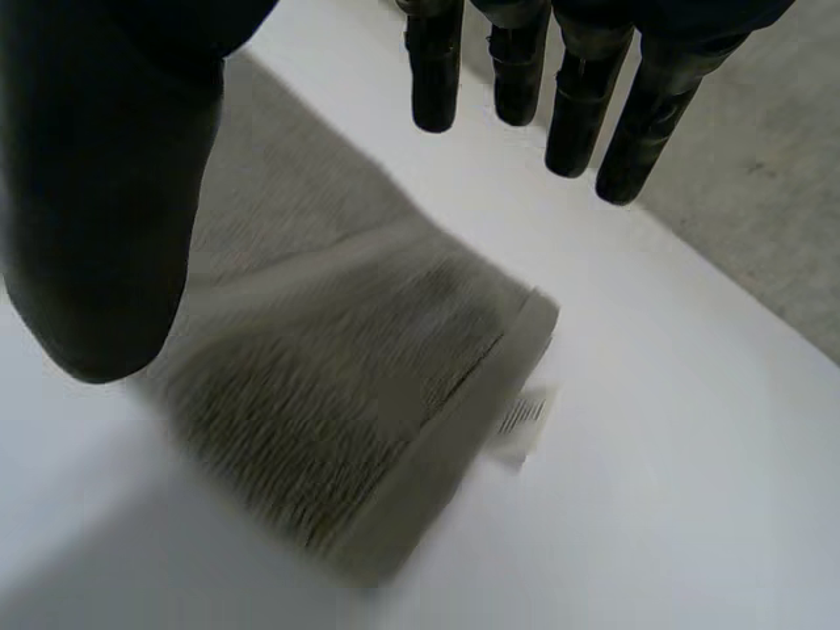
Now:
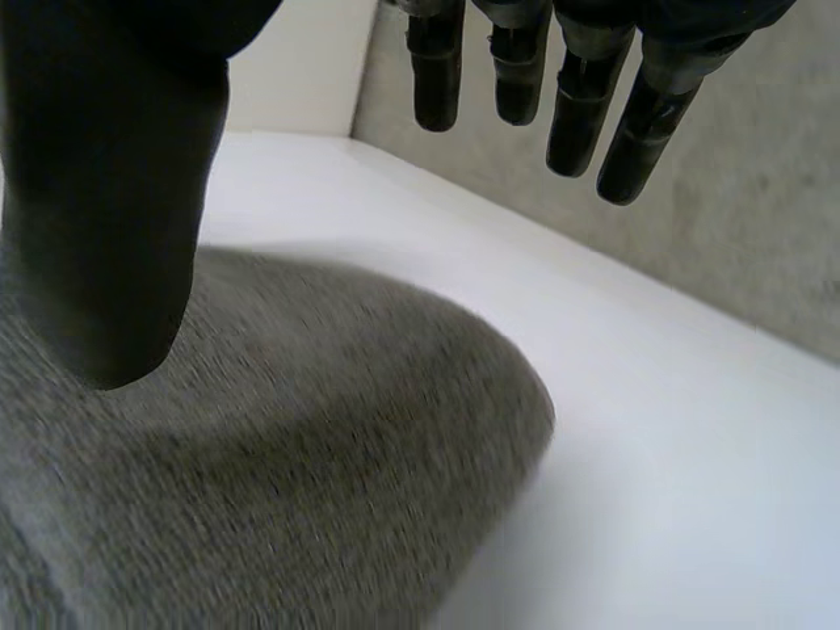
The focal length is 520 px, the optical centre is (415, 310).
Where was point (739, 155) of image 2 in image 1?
out of view
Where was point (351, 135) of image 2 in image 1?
out of view
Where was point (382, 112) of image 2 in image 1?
out of view
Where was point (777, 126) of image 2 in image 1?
out of view
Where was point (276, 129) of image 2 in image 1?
out of view
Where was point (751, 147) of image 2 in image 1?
out of view
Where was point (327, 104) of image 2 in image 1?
out of view
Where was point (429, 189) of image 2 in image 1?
out of view
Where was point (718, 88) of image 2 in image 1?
out of view
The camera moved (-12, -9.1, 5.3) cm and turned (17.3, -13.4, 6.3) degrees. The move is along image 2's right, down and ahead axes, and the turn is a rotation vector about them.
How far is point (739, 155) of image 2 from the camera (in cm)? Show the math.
Same point in image 1: out of view, so can't triangulate
Depth ≈ 58.7 cm
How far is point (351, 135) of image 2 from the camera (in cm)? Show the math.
Same point in image 1: out of view, so can't triangulate
Depth ≈ 98.3 cm
